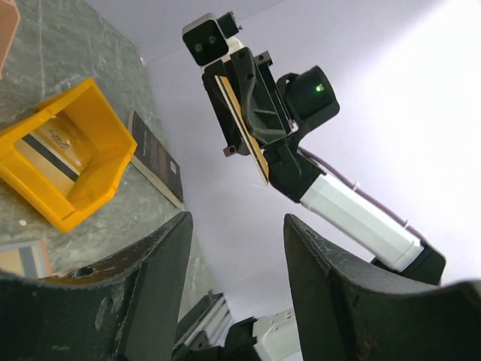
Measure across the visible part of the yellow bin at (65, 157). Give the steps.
Real size ≈ 12.2 cm
Opposite edges: (35, 113), (103, 205)
Apparent size = √((103 - 35)² + (205 - 113)²) = 114 px
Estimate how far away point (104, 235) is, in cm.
44.3
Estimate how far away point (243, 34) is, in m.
0.834
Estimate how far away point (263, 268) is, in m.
0.789
